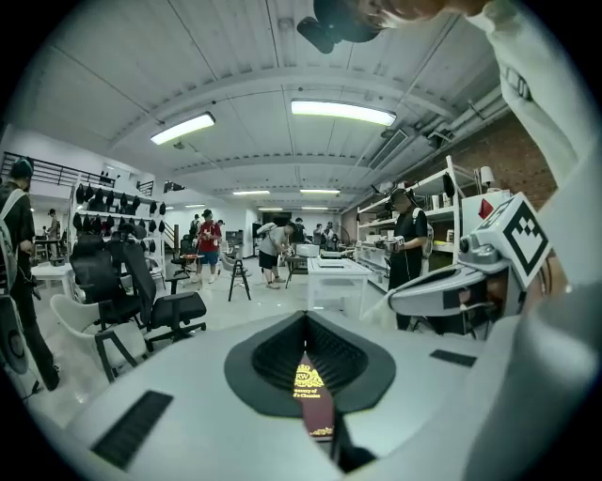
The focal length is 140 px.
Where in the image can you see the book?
[315, 399]

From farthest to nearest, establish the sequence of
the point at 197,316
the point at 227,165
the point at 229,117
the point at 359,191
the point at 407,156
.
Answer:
the point at 359,191, the point at 227,165, the point at 407,156, the point at 229,117, the point at 197,316

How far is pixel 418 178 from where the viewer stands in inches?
84.20

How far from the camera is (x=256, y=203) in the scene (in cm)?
482.2

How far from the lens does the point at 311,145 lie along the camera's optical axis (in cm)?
245.3

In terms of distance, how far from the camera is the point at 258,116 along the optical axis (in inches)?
66.13

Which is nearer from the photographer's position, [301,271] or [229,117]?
[229,117]

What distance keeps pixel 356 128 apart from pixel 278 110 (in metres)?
1.25

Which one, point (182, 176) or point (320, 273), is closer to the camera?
point (320, 273)

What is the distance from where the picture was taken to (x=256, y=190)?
4.25 metres

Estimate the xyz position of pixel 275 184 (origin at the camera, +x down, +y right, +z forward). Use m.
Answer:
(-1.857, -0.844, 4.377)

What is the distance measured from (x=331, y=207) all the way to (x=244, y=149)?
3.14 metres

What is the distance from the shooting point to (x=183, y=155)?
2.37 metres

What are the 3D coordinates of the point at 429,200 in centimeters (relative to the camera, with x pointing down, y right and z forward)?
(-69.0, 215.6, 184.6)

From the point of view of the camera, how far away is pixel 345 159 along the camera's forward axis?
9.141 ft

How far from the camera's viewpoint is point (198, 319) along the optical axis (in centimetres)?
144.3

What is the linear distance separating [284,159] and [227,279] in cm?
312.3

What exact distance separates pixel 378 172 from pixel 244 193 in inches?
157.24
